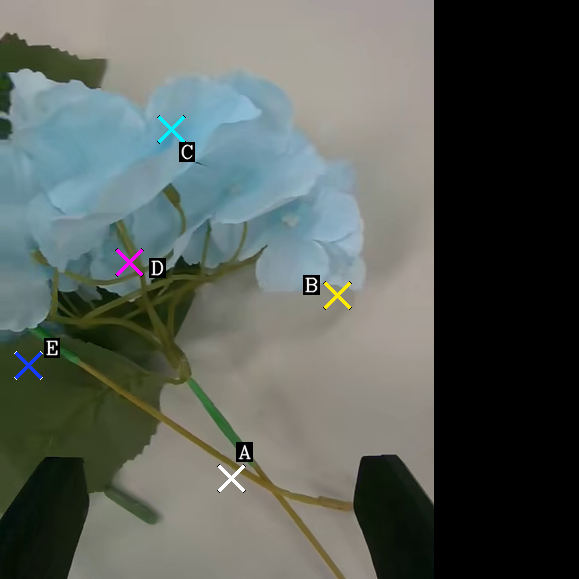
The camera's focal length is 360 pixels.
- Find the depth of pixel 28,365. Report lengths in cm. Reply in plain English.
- 16.4cm, roughly.
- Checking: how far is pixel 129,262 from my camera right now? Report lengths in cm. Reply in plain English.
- Depth: 12.1cm.
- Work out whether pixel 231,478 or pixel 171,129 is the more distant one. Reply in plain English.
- It's pixel 231,478.
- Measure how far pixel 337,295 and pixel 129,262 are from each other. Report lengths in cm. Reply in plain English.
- The distance is about 9.1cm.
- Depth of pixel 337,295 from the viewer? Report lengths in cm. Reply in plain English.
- Somewhere near 15.6cm.
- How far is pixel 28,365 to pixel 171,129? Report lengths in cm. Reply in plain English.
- My estimate is 12.8cm.
